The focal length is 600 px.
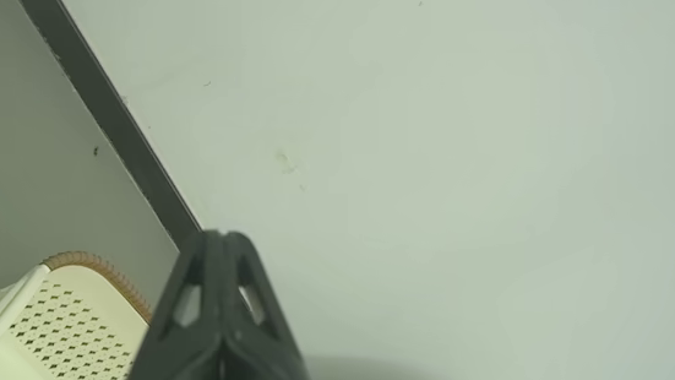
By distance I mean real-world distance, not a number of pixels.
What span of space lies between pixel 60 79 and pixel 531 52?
0.542 m

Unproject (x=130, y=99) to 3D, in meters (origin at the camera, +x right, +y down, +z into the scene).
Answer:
(-0.262, -0.117, 0.744)

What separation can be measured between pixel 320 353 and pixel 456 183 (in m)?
0.340

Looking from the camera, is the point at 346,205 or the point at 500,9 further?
the point at 346,205

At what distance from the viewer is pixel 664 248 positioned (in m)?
0.727

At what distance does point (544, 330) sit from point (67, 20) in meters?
0.716

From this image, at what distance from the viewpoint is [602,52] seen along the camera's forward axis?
64.2cm

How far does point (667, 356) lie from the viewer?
0.791 meters

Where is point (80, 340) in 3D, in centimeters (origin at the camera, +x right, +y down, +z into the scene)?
(-24.3, 14.5, 53.0)

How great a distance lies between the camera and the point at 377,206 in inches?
30.04

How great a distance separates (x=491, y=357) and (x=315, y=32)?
0.492m

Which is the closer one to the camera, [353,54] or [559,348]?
[353,54]

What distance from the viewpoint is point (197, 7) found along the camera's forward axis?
2.223 feet

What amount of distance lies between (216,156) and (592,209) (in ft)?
1.442

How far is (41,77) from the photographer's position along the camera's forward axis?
0.685 metres

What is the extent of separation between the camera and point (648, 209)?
27.92 inches

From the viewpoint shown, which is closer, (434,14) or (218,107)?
(434,14)

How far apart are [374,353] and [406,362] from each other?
0.046m

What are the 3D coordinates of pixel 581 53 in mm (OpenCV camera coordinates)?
(236, -132, 647)

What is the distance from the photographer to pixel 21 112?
638 millimetres

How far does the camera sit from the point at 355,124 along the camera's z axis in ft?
2.357
